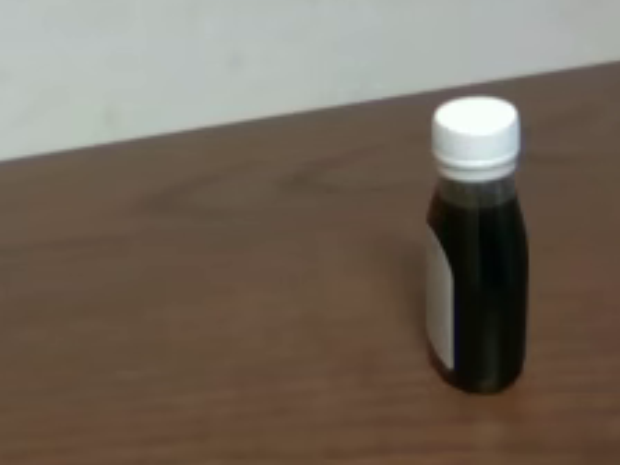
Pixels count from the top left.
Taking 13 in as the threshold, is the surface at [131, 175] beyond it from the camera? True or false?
True
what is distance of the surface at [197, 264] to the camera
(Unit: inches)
Roughly 18.5 in from the viewpoint.
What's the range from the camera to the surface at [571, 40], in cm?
About 62.2 cm from the camera.
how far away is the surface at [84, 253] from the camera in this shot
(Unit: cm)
Around 48.9 cm.
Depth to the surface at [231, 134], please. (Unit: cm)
60.3 cm or so.
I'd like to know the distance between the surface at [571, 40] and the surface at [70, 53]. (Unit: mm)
Around 332 mm.
